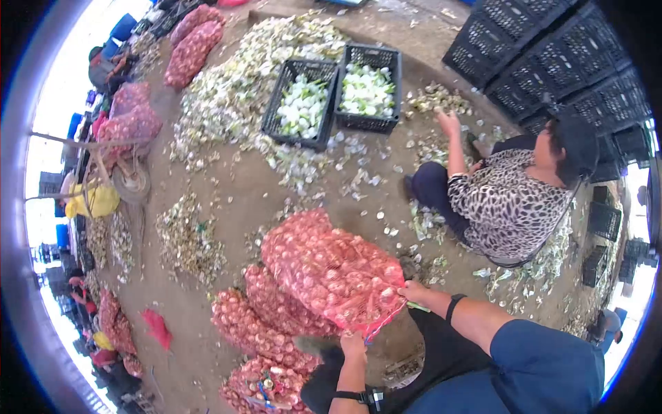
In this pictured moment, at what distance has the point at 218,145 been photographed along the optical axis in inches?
45.71

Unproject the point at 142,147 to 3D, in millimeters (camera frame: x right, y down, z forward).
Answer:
(-1639, -464, 1129)

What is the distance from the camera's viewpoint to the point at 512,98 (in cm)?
82.5

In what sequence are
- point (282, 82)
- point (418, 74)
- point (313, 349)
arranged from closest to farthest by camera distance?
point (313, 349) → point (282, 82) → point (418, 74)

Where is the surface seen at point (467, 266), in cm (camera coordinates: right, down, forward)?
(78.2, 38.9, 110.9)

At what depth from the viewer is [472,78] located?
0.943 meters

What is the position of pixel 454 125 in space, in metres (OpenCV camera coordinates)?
(0.402, -0.275, 0.640)

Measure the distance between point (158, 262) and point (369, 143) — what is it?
1719mm

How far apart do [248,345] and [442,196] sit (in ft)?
3.829

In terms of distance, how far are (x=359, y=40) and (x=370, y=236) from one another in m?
1.200

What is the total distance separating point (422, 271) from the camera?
1102mm

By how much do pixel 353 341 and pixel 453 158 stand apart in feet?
2.126

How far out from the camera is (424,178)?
2.412 ft

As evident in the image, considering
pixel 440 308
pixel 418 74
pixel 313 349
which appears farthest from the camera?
pixel 418 74

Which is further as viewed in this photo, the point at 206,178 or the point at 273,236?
the point at 206,178

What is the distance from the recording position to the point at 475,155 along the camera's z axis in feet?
3.559

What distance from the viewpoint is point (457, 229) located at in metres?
0.804

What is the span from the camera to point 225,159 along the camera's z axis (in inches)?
45.61

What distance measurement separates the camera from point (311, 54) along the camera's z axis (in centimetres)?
106.5

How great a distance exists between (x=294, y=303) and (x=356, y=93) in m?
1.076

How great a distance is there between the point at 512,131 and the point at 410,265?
42.99 inches

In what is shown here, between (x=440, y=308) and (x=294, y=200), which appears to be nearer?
(x=440, y=308)

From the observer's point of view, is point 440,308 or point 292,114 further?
point 292,114
